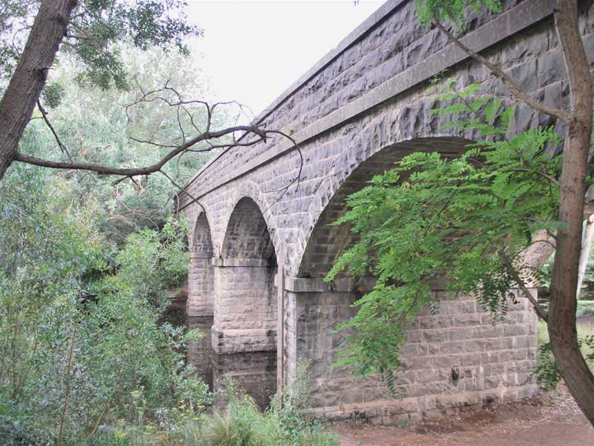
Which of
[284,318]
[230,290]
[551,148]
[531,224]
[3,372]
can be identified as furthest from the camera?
[230,290]

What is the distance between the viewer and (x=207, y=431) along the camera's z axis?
181 inches

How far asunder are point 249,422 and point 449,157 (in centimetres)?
320

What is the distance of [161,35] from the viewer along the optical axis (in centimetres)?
464

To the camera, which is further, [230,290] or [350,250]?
[230,290]

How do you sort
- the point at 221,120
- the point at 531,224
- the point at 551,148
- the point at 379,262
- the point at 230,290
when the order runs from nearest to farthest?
1. the point at 531,224
2. the point at 551,148
3. the point at 379,262
4. the point at 230,290
5. the point at 221,120

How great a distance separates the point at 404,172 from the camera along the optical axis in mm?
5691

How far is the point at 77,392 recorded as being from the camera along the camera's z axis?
3994mm

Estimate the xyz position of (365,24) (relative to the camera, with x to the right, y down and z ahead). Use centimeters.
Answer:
(64, -187, 468)

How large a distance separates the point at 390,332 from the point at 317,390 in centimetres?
409

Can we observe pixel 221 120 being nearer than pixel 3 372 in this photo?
No

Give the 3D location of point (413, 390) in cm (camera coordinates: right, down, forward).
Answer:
(162, 233, 690)

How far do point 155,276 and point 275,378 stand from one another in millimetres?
3358

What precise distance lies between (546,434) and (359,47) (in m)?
5.38

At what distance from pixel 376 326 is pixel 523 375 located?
5860 millimetres

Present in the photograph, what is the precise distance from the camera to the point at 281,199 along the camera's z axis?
718 cm

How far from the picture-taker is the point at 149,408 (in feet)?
16.3

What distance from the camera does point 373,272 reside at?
3.16 m

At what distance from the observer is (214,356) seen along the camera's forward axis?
12109mm

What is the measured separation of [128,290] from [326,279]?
3361 millimetres

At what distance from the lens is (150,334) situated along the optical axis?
5.04 meters

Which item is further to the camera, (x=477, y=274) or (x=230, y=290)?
(x=230, y=290)

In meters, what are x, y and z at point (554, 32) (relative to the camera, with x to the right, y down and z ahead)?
(1.38, -1.02, 2.67)
